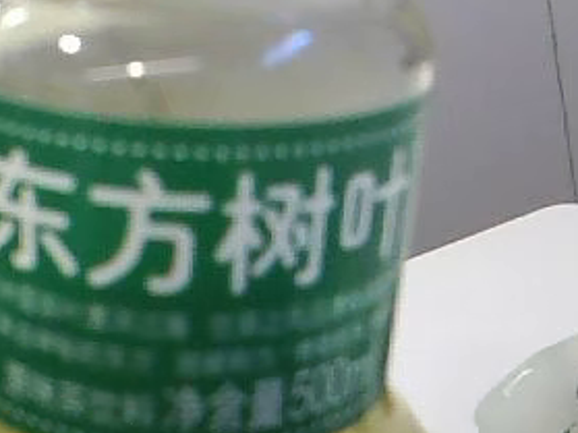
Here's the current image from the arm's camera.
Checking the spot at pixel 440,305 against the spot at pixel 181,402, the one with less depth is the spot at pixel 181,402.
Checking the spot at pixel 189,411 against the spot at pixel 568,278, the one with less depth is the spot at pixel 189,411.
Checking the spot at pixel 504,280 against the spot at pixel 21,332, the one with less depth is the spot at pixel 21,332.
The estimated distance from the spot at pixel 545,237 to the spot at pixel 21,332 is 80 centimetres.
The camera sees the spot at pixel 545,237 at a depth of 84 centimetres.
The 3D distance between the spot at pixel 504,280 and the spot at pixel 189,411 comes to 74 centimetres.
